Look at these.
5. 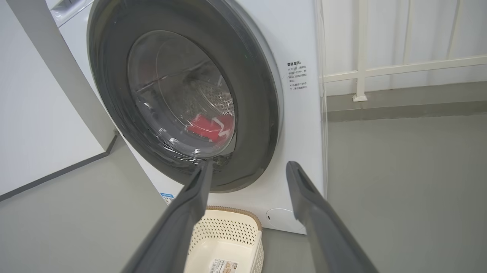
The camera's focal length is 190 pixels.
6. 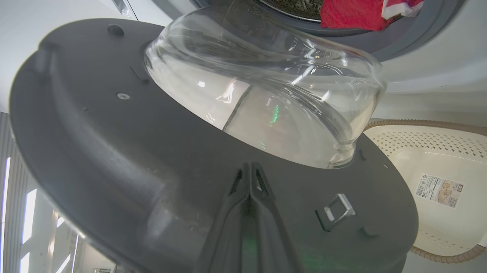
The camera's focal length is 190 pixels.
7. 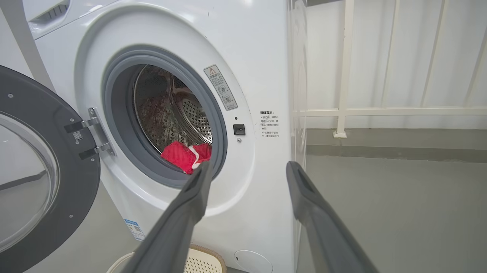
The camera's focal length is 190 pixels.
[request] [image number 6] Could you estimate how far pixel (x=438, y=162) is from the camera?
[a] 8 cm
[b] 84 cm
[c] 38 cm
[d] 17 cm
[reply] c
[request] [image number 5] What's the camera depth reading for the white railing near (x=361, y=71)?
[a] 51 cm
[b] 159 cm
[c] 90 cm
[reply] c
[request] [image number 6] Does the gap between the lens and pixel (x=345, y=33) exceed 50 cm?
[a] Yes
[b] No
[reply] b
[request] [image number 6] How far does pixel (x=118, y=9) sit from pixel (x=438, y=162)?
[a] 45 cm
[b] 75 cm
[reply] b
